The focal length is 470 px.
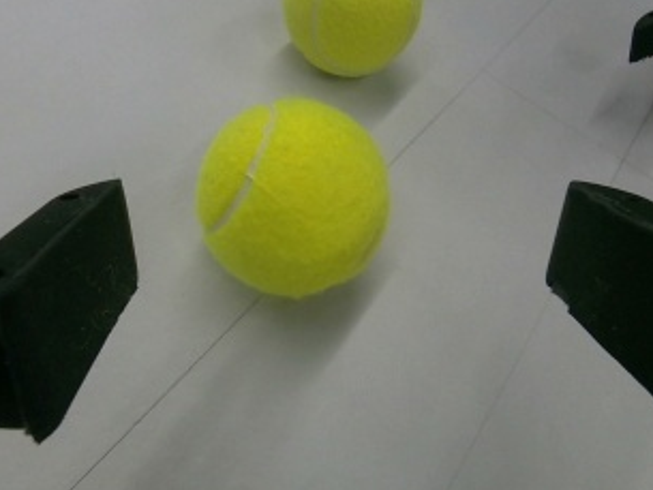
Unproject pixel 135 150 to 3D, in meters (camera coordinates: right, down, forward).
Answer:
(-0.083, -0.041, 0.200)

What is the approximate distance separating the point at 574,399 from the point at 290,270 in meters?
0.126

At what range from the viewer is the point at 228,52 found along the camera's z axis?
24.3 cm

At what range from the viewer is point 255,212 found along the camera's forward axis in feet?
0.432

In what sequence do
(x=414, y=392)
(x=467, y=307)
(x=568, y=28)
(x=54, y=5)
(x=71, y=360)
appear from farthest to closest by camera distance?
(x=568, y=28), (x=54, y=5), (x=467, y=307), (x=414, y=392), (x=71, y=360)

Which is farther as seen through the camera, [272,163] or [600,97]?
[600,97]

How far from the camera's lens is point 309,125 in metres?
0.136

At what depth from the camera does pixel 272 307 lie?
0.577 feet

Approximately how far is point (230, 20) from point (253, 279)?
0.178m

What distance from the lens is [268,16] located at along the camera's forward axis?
26.5cm

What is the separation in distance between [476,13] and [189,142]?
21.9cm

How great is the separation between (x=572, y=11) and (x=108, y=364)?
37.2 cm

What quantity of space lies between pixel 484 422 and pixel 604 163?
0.551ft

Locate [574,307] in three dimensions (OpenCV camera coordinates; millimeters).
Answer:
(47, 12, 90)

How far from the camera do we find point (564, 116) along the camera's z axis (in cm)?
27.0

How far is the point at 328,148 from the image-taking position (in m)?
0.134

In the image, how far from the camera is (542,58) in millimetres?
297

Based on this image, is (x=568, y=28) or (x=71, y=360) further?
(x=568, y=28)

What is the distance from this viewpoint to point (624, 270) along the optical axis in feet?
0.258

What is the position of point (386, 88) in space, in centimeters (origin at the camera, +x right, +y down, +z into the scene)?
(3.2, -8.5, 25.2)

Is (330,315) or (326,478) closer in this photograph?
(326,478)

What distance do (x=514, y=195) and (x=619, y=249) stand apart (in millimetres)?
159

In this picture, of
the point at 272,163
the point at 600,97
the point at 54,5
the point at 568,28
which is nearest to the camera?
the point at 272,163
